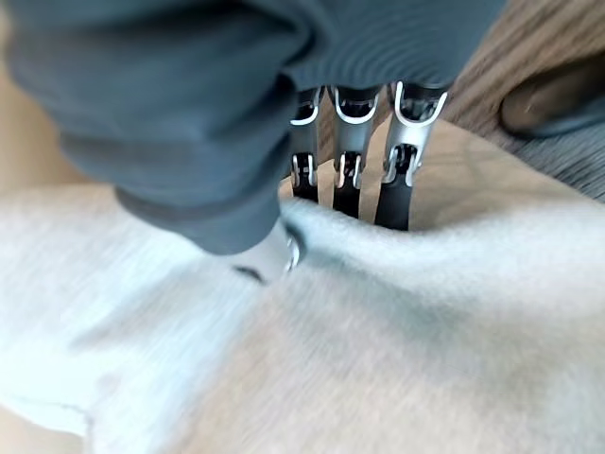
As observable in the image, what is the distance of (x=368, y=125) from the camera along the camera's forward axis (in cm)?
11.3

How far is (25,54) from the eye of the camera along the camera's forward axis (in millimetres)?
36

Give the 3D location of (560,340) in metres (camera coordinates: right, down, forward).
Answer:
(0.108, 0.039, 0.118)

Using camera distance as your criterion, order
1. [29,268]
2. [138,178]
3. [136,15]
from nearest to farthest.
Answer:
[136,15] < [138,178] < [29,268]

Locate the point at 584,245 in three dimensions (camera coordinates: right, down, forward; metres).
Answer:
(0.123, 0.002, 0.123)

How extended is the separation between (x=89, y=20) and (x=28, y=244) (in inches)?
3.98

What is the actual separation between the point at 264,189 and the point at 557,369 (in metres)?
0.131

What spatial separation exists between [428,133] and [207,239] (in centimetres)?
8.5

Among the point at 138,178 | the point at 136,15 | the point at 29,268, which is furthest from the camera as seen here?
the point at 29,268

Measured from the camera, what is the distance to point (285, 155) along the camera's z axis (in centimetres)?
7.0

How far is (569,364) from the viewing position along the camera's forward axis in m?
0.114

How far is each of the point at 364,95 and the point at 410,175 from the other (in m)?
0.032

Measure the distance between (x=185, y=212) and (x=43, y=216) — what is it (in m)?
0.071

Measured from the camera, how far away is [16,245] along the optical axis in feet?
0.336

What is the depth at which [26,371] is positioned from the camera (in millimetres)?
111

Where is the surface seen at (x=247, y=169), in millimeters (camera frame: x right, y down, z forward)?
(-8, -14, 59)

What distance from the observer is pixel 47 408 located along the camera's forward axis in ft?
0.370

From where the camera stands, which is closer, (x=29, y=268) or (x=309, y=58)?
(x=309, y=58)

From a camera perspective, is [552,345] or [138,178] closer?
[138,178]

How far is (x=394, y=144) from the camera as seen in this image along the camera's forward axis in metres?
0.107

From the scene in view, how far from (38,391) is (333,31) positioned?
0.151m

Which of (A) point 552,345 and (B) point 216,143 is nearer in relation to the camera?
(B) point 216,143

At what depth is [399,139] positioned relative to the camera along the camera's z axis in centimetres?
10.5
